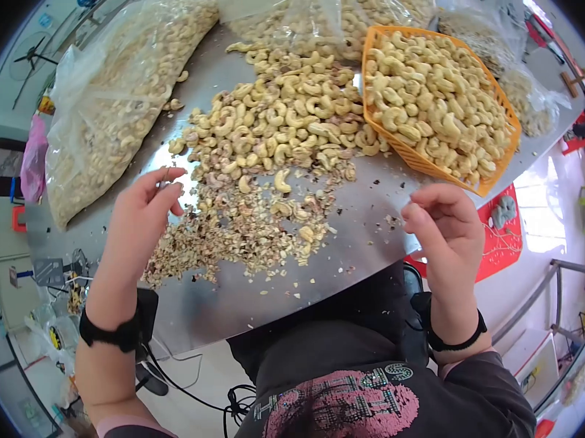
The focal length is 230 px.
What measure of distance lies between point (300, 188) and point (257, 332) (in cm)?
27.5

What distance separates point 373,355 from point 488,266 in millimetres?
421

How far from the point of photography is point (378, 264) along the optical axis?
9.98 inches

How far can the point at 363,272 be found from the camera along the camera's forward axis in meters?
0.256

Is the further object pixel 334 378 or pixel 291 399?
pixel 334 378

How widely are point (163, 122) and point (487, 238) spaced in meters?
0.750

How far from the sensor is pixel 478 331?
17.8cm

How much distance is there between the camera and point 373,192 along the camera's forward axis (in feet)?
0.841

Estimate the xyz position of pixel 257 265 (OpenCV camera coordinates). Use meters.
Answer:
(-0.043, 0.057, 0.269)

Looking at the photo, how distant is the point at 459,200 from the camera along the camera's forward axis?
13.4 centimetres

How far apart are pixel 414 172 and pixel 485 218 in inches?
15.13

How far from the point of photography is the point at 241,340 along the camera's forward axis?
1.274ft

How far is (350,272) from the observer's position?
25.7 cm

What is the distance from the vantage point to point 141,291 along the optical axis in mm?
214

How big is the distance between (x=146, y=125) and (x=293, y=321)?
0.411 meters

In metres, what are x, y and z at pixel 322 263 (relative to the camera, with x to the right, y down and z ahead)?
(0.035, 0.052, 0.263)

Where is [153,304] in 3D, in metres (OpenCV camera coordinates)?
(-0.174, 0.104, 0.228)

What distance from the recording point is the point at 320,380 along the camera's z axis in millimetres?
224

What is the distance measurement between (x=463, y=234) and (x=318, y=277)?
171mm
